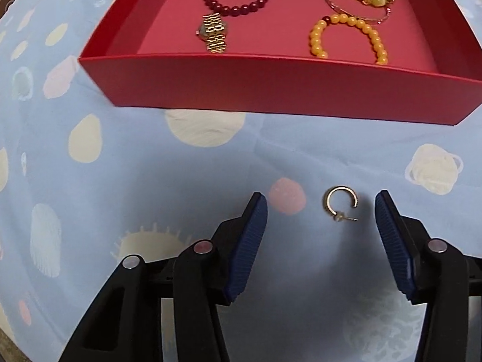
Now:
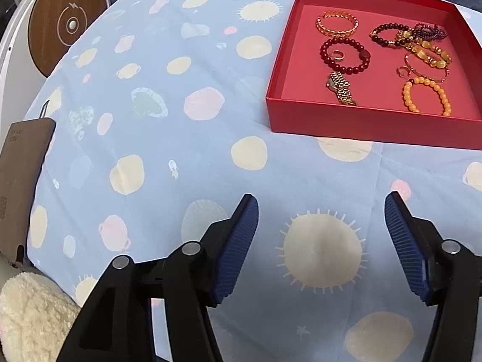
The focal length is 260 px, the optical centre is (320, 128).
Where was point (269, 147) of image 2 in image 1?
[104, 129]
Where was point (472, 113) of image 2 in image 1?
[423, 66]
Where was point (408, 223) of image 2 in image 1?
on the gripper
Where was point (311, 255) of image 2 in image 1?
hidden
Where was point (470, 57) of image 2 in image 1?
out of view
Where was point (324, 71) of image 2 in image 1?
[200, 16]
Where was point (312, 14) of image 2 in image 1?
out of view
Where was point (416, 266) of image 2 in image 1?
on the gripper
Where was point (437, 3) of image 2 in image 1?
out of view
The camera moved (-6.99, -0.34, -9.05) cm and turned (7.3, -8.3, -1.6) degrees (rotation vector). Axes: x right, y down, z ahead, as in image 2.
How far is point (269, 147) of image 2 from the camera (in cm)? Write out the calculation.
Same point in image 1: (104, 129)
Lens distortion: too large to triangulate
Depth by eye ≈ 23.0 cm
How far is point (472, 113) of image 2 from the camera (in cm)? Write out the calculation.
Same point in image 1: (423, 66)
Lens distortion: too large to triangulate
Depth by eye ≈ 27.1 cm
